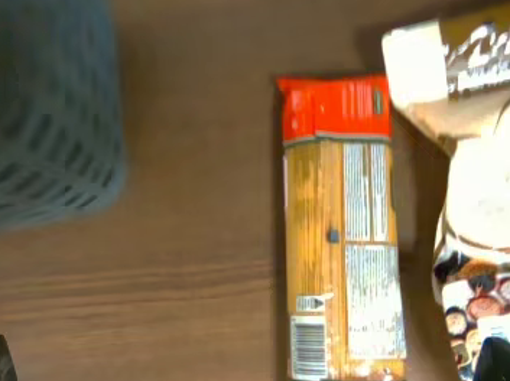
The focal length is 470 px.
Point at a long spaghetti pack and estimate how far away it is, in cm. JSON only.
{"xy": [347, 364], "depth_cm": 32.4}
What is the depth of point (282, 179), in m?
0.396
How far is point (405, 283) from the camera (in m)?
0.364
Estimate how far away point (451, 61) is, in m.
0.367
